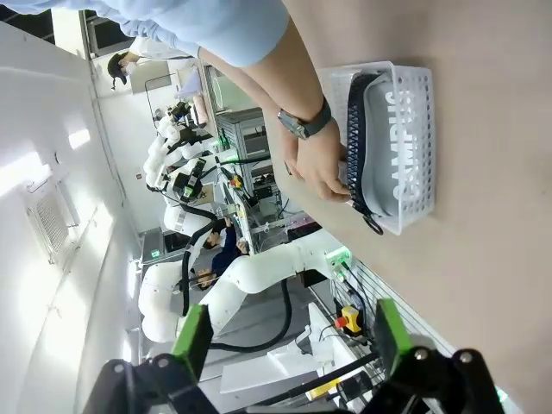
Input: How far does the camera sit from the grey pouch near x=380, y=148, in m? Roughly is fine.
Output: 0.38 m
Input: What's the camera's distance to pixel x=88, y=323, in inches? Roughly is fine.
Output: 103 in
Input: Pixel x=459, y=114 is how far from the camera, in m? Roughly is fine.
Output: 0.31 m
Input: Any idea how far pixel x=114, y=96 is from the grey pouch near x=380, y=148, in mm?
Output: 5790 mm
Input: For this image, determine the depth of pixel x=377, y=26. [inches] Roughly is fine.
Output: 15 in
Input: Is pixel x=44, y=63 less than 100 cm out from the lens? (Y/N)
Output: N
